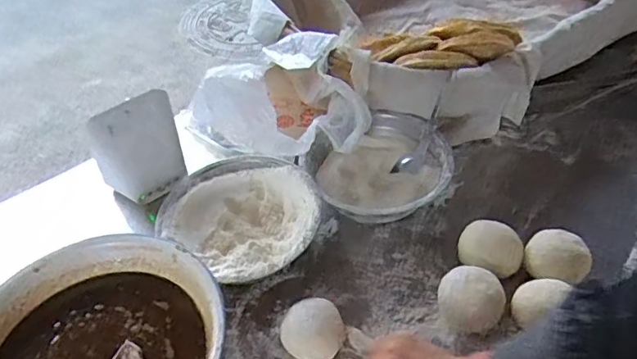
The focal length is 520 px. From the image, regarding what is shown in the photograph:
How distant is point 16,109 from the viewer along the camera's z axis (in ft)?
7.272

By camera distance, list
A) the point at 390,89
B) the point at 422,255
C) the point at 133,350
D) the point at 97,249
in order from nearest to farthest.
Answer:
1. the point at 133,350
2. the point at 97,249
3. the point at 422,255
4. the point at 390,89

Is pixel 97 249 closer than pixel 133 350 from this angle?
No

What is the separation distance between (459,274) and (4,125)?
7.234 ft

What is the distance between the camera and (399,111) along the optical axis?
709 mm

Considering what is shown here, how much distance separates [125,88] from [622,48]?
6.175 feet

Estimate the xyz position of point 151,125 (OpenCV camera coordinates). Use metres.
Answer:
(-0.205, -0.066, 0.633)

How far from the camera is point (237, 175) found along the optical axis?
0.658 meters

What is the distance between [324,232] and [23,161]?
186.7 centimetres

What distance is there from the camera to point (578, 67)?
2.822ft

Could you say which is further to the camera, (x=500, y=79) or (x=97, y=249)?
(x=500, y=79)

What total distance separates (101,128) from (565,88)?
0.655 m

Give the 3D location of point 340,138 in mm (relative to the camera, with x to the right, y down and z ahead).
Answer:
(28, -53, 672)

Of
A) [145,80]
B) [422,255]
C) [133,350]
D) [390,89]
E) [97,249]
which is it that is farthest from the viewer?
[145,80]

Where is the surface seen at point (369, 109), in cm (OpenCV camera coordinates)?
(7.0, -9.6, 71.0)

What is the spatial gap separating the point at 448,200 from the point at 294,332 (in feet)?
0.906

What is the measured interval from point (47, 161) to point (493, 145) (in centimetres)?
190.2

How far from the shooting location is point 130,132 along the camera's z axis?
0.620 meters

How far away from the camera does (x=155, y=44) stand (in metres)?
2.416

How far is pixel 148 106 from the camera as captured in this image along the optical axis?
623 mm

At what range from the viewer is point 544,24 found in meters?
0.926

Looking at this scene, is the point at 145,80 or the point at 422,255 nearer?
the point at 422,255

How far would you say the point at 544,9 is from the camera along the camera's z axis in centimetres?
94.9
